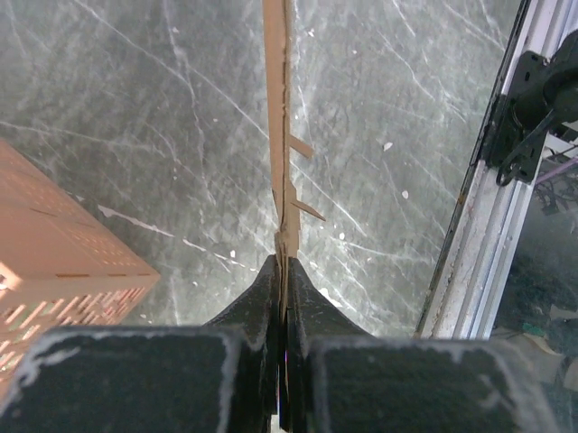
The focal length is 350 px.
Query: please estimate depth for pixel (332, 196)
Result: approx. 46.9 cm
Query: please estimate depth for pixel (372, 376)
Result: approx. 3.1 cm
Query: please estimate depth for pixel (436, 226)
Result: approx. 47.9 cm
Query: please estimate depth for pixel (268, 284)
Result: approx. 10.6 cm
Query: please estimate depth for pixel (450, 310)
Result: approx. 46.3 cm
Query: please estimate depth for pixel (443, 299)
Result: approx. 46.4 cm
